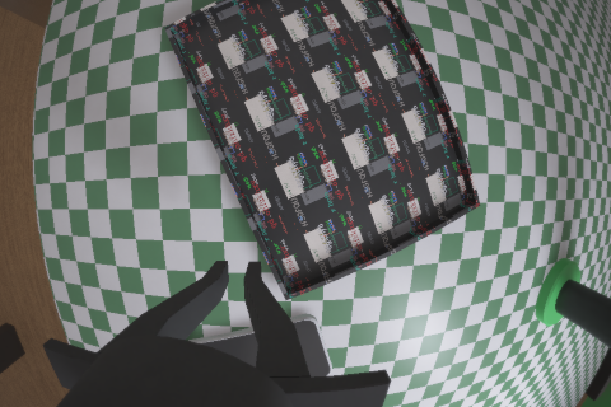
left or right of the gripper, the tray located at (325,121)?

Confirmed: right.

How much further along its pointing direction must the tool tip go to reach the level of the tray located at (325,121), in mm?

Close to 48 mm.

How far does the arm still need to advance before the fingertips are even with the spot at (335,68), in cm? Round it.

5 cm in the pointing direction.

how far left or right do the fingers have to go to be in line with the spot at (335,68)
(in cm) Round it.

Something like 7 cm right.

